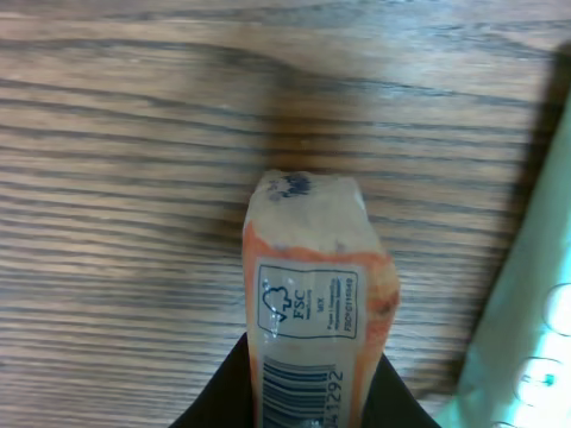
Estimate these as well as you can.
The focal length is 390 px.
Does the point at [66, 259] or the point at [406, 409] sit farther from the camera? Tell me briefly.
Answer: It's the point at [66, 259].
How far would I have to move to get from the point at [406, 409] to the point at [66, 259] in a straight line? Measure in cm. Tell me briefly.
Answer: Roughly 10.6 cm.
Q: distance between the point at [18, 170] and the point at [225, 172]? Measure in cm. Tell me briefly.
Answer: Around 6.0 cm.
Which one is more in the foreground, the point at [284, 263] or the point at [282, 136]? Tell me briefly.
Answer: That's the point at [284, 263].
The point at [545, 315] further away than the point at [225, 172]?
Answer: No
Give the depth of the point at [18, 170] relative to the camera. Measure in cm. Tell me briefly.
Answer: That's 11.3 cm.
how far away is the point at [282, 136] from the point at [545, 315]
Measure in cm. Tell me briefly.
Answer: About 7.7 cm.
